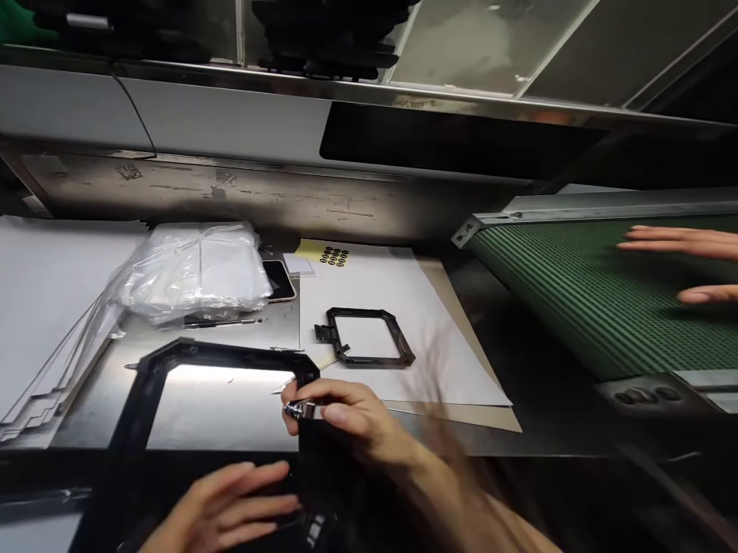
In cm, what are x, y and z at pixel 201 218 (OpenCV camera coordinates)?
(-40.9, -19.9, 51.3)

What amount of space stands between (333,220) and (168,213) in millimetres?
425

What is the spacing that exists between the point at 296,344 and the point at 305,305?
0.106 metres

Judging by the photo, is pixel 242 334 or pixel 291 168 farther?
pixel 291 168

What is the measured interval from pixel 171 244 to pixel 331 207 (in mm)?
382

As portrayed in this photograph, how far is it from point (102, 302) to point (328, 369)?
1.370 feet

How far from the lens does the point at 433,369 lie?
0.474 m

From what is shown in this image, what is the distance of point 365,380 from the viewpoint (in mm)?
406

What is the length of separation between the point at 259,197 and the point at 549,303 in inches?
21.67

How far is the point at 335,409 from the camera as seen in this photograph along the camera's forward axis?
166mm

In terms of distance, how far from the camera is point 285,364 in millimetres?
188

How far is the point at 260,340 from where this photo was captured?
0.396m

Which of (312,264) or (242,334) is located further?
(312,264)

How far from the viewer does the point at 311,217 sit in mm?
597

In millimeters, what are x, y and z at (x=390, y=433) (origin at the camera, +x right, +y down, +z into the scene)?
(13, 149, 195)

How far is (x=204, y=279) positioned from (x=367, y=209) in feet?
1.437

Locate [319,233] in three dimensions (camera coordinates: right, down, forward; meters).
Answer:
(-0.132, -0.156, 0.653)

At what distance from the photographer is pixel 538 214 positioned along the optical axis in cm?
55.0

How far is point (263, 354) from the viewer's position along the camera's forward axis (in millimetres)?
171

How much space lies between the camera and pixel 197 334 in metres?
0.357
